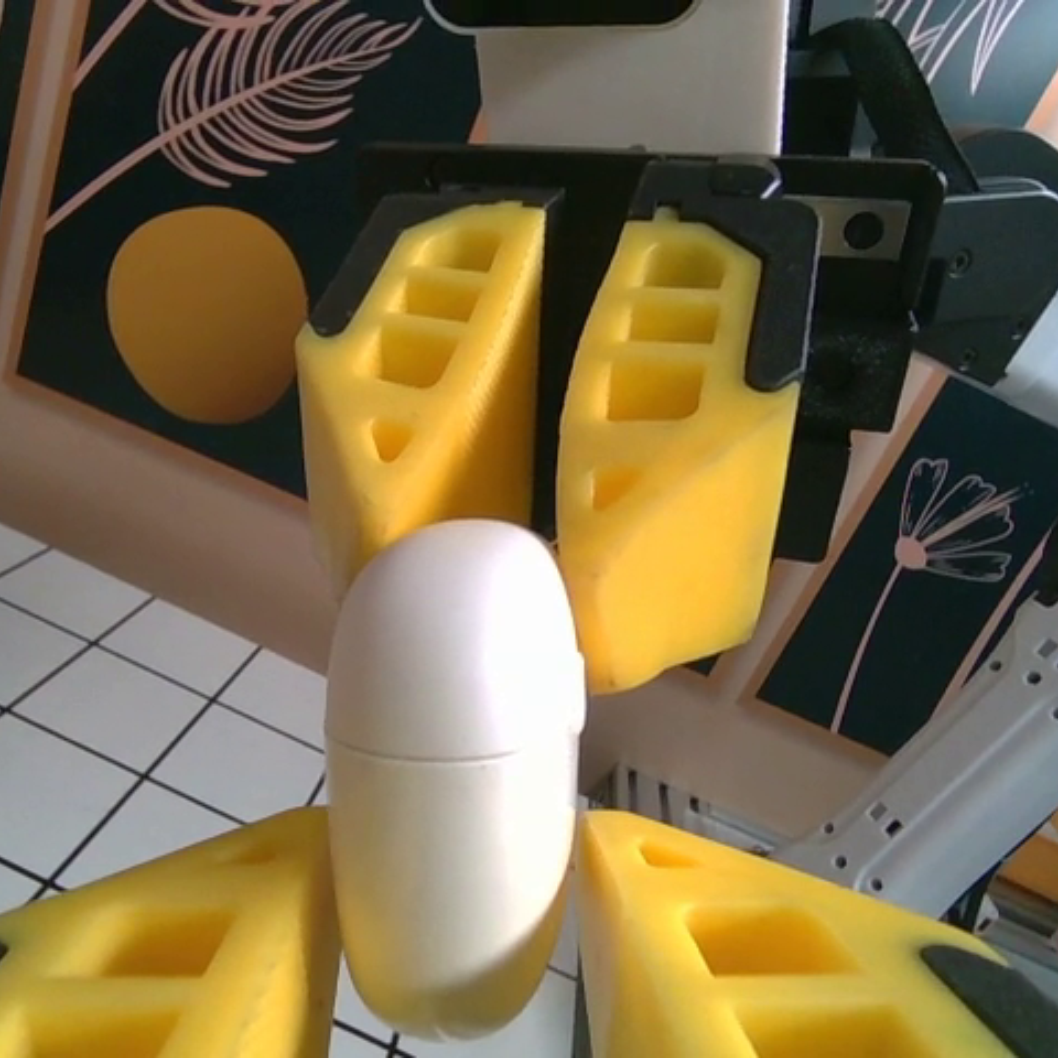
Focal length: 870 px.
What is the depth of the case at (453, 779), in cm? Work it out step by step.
True size ≈ 2.1 cm
Endpoints: (327, 779), (576, 779)
Size in the image = 576 - 327 = 249 px
Distance = focal length · true size / size in the image = 870 · 2.1 / 249 = 7.3 cm
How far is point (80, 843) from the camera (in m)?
0.489
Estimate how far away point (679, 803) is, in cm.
76.0
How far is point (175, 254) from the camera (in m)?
0.710
